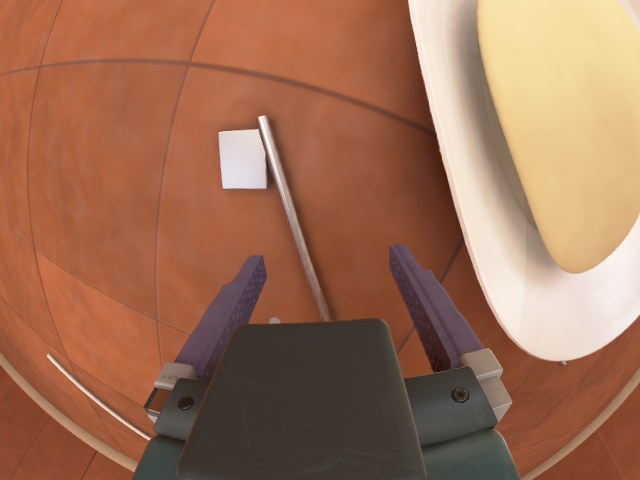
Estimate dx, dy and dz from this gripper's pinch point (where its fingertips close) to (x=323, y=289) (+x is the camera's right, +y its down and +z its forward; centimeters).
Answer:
(0.0, 4.1, 12.3)

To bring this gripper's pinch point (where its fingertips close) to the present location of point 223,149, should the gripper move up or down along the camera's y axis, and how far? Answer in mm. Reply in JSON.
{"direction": "up", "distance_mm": 101}

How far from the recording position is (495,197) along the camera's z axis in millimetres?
212

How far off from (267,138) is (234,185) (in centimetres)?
5.9

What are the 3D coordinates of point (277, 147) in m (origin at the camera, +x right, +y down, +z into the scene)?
(-0.041, -0.088, 0.237)

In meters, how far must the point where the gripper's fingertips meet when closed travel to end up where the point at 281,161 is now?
0.123

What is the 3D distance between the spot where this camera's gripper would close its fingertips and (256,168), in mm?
124

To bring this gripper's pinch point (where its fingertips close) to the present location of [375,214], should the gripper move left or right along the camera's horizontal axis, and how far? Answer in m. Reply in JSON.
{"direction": "right", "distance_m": 0.051}

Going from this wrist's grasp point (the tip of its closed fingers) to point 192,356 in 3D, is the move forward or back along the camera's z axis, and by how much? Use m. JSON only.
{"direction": "back", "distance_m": 0.087}

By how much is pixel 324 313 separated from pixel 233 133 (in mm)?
212

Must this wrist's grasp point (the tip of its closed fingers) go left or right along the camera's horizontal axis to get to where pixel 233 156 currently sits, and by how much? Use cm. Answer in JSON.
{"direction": "left", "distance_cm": 8.7}

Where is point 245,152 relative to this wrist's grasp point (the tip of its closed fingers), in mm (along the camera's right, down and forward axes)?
(-74, -96, 63)

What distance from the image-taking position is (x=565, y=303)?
9.02 inches

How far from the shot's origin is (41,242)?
289 millimetres

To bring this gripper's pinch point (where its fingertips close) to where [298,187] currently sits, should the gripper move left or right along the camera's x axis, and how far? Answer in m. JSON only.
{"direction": "left", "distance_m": 0.025}

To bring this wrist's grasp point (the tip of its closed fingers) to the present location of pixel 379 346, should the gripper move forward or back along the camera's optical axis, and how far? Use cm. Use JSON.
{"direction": "back", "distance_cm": 12.7}

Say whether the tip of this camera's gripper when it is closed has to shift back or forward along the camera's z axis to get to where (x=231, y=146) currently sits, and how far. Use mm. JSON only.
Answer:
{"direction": "forward", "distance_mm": 61}

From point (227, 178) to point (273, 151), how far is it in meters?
0.056

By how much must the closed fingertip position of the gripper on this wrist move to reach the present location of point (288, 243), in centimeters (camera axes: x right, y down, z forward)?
(-3.7, -1.0, 10.4)

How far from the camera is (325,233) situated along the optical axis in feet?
0.876
